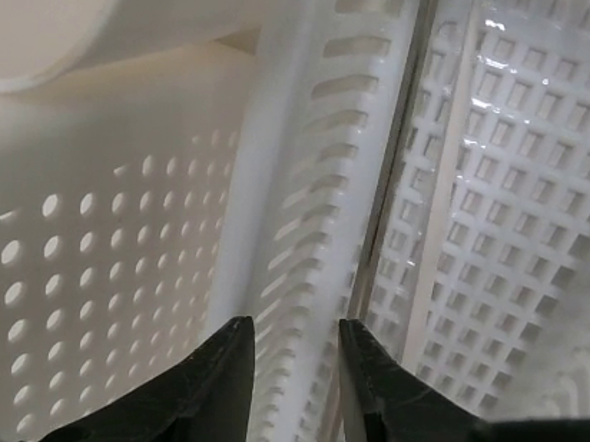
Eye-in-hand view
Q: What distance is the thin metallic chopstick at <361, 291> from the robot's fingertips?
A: 30 mm
